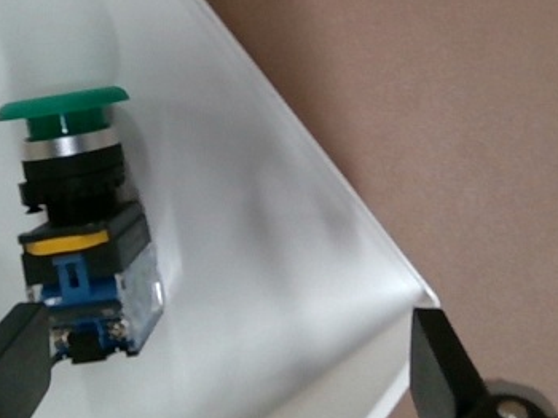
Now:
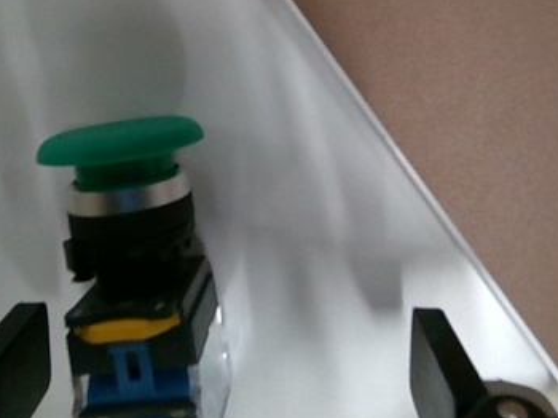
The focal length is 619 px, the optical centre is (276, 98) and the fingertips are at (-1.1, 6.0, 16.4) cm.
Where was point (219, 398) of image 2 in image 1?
[147, 310]
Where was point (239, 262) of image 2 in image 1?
[168, 206]
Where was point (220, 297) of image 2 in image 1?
[152, 235]
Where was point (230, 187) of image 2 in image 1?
[158, 144]
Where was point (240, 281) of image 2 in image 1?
[169, 223]
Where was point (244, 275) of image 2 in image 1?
[172, 217]
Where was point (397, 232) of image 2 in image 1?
[304, 188]
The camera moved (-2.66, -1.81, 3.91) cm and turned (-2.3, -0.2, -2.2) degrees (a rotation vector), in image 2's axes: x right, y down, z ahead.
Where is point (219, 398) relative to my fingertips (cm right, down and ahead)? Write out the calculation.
Match in image 1: (147, 310)
Lens distortion: small
Without the rotation = (147, 310) rotated by (2.3, 0.2, 2.2) degrees = (143, 277)
Disparity in y = 277 - 398 = -121 px
Pixels from centre = 277 - 98 = 179 px
Depth = (focal length * move down - pixels from centre * move ahead) / disparity = (619 * (-1.81) - 179 * 3.91) / (-121) = (-1120.39 - 699.89) / (-121) = -1820.28 / (-121) = 15.0 cm
Right of the camera = (x - centre x) * depth / focal length = (219 - 276) * 15.0 / 619 = -1.4 cm
Down from the camera = (y - centre y) * depth / focal length = (398 - 98) * 15.0 / 619 = 7.3 cm
From the fingertips = (right, down, depth) - fingertips = (-1.4, 7.3, 15.0) - (-1.1, 6.0, 16.4) = (-0.3, 1.3, -1.4) cm
Between the fingers? maybe
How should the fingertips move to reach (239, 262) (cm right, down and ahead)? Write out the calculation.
Match in image 1: (168, 206)
Lens distortion: small
Without the rotation = (168, 206) rotated by (2.3, 0.2, 2.2) degrees = (167, 176)
Disparity in y = 176 - 262 = -86 px
Pixels from centre = 176 - 98 = 78 px
Depth = (focal length * move down - pixels from centre * move ahead) / disparity = (619 * (-1.81) - 78 * 3.91) / (-86) = (-1120.39 - 304.98) / (-86) = -1425.37 / (-86) = 16.6 cm
Right of the camera = (x - centre x) * depth / focal length = (239 - 276) * 16.6 / 619 = -1.0 cm
Down from the camera = (y - centre y) * depth / focal length = (262 - 98) * 16.6 / 619 = 4.4 cm
From the fingertips = (right, down, depth) - fingertips = (-1.0, 4.4, 16.6) - (-1.1, 6.0, 16.4) = (0.1, -1.6, 0.2) cm
Between the fingers? maybe
